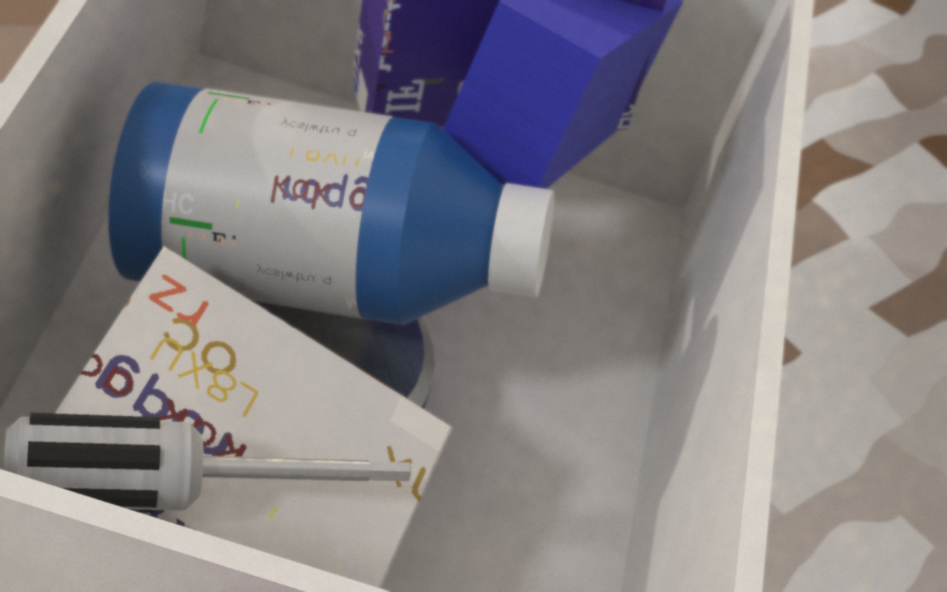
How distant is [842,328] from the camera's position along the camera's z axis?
23.67 inches

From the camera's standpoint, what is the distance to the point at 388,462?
1.313 feet

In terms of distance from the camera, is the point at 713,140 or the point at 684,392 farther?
the point at 713,140

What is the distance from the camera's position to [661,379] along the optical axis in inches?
21.43

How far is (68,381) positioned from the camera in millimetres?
497

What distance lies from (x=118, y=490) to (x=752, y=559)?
142 mm

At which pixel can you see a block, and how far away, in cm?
(553,83), 46.2 cm

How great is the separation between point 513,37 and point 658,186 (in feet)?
0.551

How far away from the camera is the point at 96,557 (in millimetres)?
332

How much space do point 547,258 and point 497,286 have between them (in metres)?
0.129

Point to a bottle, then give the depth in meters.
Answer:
[318,206], 0.441 meters

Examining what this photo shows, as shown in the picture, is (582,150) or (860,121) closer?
(582,150)

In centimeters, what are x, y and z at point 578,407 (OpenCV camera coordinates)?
(3.4, 3.6, 53.9)

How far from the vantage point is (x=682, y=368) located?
1.670 feet

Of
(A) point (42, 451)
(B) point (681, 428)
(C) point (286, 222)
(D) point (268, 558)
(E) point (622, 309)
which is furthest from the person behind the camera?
(E) point (622, 309)

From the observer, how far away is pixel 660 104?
1.942 ft

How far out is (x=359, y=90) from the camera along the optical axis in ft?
1.731

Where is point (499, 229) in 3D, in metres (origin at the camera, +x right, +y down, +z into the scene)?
(0.007, -0.018, 0.450)

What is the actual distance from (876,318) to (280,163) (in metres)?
0.261
